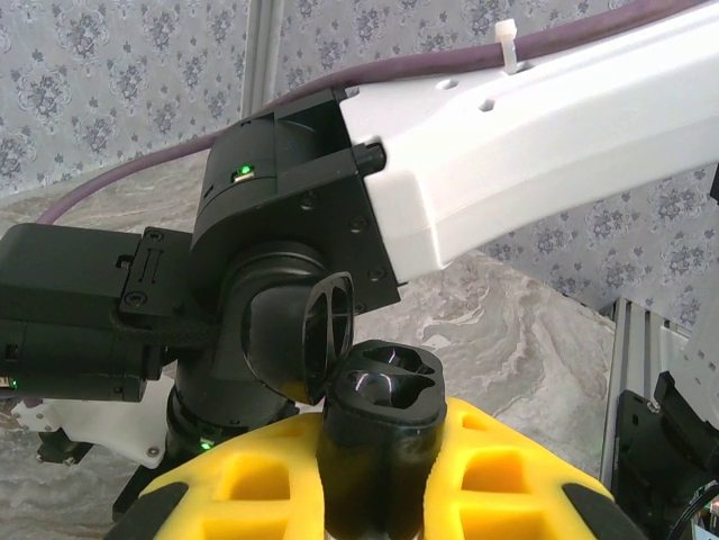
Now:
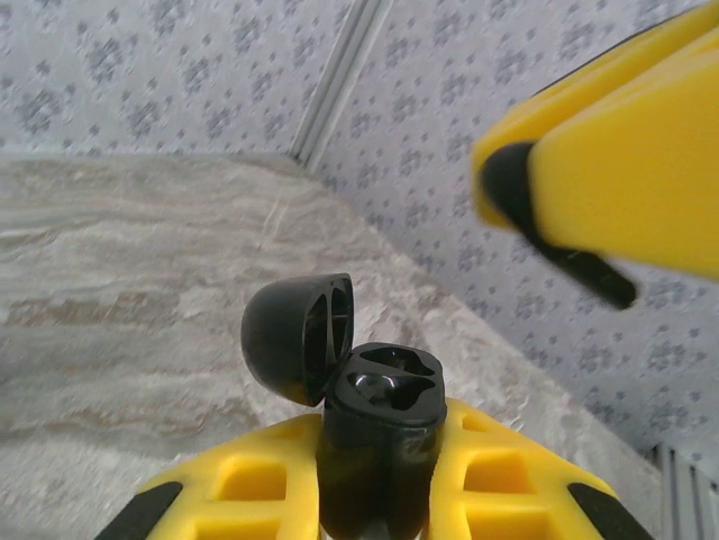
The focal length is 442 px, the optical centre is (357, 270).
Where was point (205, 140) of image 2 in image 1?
[158, 136]
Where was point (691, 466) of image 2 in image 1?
[646, 310]
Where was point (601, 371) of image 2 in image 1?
[558, 250]
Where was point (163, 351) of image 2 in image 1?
hidden
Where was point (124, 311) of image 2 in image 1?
hidden
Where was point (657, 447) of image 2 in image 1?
[616, 302]
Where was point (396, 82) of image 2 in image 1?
[315, 31]
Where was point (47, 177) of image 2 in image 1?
[34, 212]
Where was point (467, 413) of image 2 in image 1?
on the gripper
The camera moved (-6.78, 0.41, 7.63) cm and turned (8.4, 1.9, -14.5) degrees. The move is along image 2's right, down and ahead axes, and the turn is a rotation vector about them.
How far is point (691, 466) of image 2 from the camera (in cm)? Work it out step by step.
Match in image 1: (646, 310)
Lens distortion: small
Corrected for the turn = (646, 310) rotated by (-8.4, -1.9, 14.5) degrees = (608, 446)
Parallax in x = 608 - 691 = -83 px
Pixels from centre = 608 - 357 = 251 px
Depth = (focal length * move right - pixels from centre * move ahead) / parallax = (442 * (-6.78) - 251 * 7.63) / (-83) = (-2996.76 - 1915.13) / (-83) = -4911.89 / (-83) = 59.2 cm
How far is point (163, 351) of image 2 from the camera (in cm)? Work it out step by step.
Match in image 1: hidden, so can't triangulate
Depth by eye ≈ 34.2 cm
